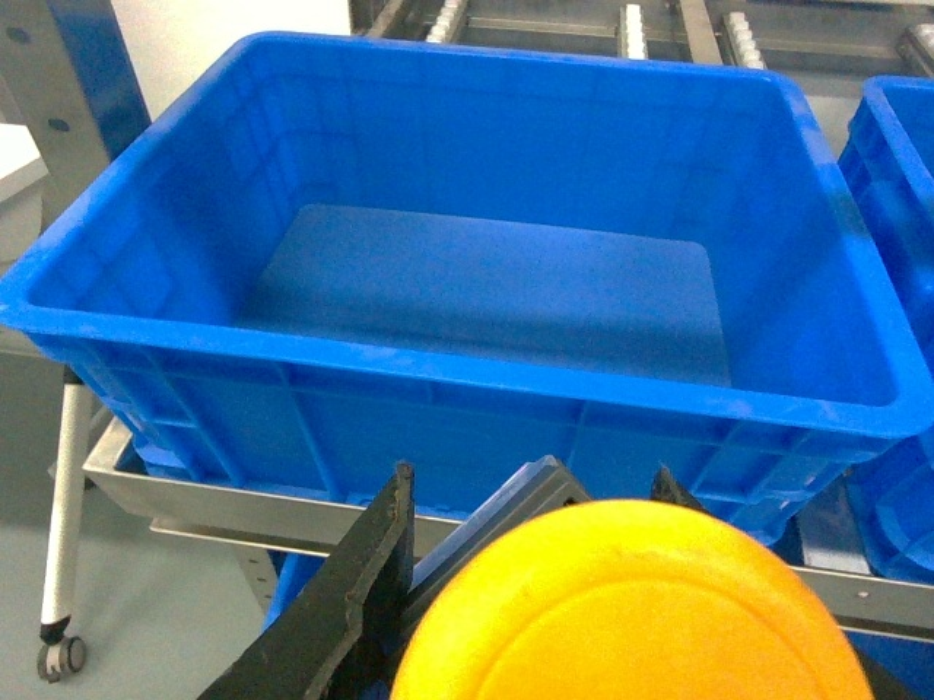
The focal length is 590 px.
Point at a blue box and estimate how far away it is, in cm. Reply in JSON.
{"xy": [469, 263], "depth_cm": 52.9}
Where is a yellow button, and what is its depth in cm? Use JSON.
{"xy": [604, 598], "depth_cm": 6.3}
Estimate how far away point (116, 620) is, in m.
1.041
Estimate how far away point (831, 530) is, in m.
0.364
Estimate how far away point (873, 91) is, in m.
0.426
